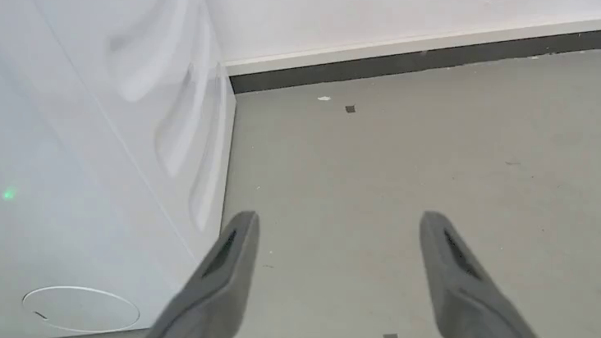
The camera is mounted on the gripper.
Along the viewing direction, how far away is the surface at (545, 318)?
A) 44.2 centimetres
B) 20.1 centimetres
A
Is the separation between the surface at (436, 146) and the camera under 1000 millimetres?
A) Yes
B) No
A
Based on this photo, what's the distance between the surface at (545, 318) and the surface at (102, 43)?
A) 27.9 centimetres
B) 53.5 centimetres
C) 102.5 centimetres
B
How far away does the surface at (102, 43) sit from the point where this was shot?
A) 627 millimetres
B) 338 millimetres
B
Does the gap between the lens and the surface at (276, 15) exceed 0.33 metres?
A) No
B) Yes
B
